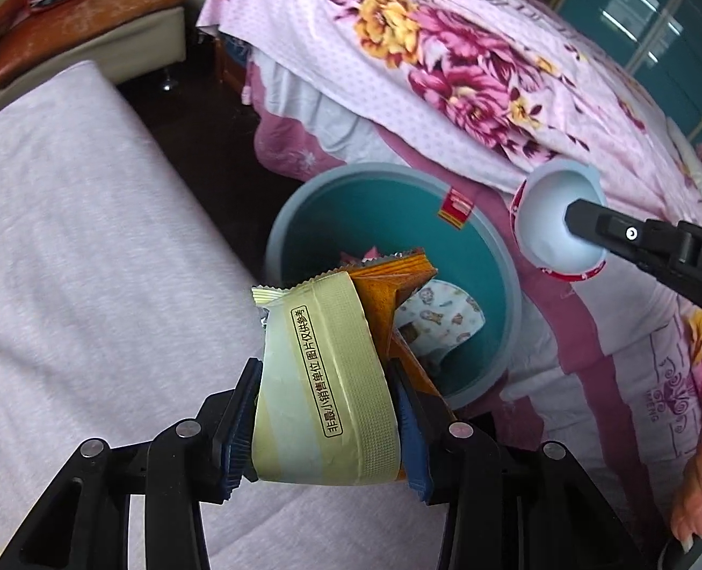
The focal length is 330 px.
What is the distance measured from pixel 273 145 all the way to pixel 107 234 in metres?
0.454

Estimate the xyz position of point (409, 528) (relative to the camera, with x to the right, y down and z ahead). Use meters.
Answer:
(0.034, 0.127, 0.136)

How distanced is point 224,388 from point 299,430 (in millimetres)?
80

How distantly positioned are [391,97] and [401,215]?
14.2cm

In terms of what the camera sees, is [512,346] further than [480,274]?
No

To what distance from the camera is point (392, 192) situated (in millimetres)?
333

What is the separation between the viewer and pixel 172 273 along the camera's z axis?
6.37 inches

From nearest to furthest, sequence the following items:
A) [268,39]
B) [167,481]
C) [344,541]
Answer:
[167,481]
[344,541]
[268,39]

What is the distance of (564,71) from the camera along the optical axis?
0.886 ft

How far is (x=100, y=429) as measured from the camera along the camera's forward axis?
11.7 centimetres

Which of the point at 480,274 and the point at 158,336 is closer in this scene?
the point at 158,336

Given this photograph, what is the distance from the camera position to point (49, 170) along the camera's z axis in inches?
6.45

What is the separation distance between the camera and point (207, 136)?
88.5 centimetres

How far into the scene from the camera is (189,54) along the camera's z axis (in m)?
0.918

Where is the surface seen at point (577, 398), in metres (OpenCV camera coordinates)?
(0.309, 0.150, 0.350)

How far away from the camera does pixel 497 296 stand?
306 millimetres

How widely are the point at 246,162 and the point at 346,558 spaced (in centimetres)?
94.7

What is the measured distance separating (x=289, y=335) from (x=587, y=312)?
344 millimetres

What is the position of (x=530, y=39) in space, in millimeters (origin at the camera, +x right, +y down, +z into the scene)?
(242, -315, 292)

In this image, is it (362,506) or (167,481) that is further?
(362,506)

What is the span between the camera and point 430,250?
38.2 centimetres

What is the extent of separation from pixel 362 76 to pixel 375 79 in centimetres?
1.7

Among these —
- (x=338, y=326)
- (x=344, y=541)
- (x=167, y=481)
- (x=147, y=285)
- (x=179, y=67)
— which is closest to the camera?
(x=167, y=481)
